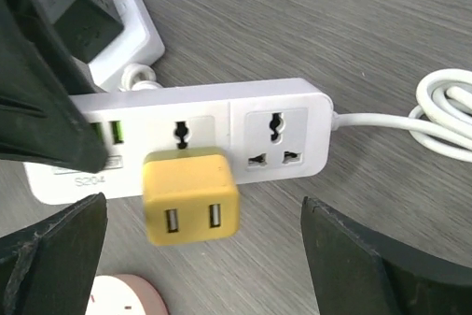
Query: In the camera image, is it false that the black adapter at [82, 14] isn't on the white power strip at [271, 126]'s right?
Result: no
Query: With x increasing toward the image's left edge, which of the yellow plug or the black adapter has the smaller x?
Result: the yellow plug
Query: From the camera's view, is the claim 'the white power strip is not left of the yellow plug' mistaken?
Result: no
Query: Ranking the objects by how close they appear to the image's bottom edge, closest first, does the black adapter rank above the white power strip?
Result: no
